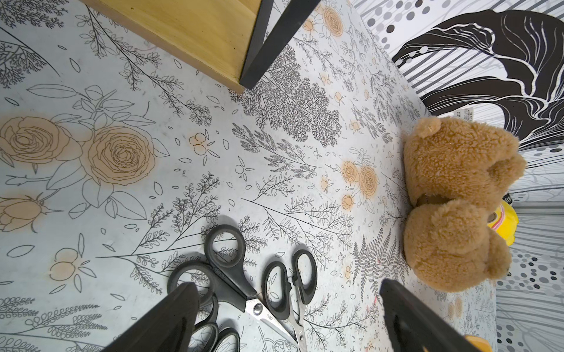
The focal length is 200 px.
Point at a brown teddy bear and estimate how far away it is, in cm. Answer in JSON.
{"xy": [463, 162], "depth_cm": 27.1}
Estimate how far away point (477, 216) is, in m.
0.234
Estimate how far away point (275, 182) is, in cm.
20.5
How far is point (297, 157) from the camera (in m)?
0.225
